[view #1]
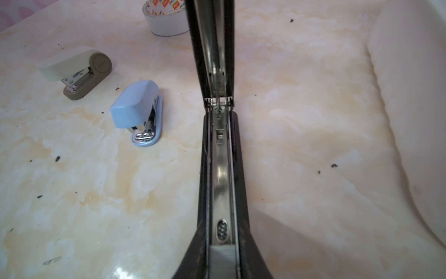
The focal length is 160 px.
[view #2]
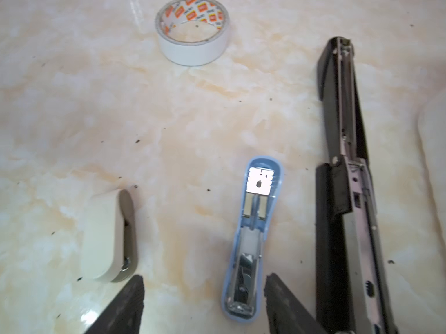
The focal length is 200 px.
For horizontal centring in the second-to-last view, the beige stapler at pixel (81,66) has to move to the right.
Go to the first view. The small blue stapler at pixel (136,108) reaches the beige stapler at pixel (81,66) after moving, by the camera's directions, 10.1 cm left, 5.9 cm up and 6.3 cm forward.
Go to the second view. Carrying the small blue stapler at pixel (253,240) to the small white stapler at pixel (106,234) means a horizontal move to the left in the frame.
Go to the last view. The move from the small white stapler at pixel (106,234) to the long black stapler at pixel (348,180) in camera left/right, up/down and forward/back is 17.7 cm right, 3.4 cm up and 1.6 cm forward.
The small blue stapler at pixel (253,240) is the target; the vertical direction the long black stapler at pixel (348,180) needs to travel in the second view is down.
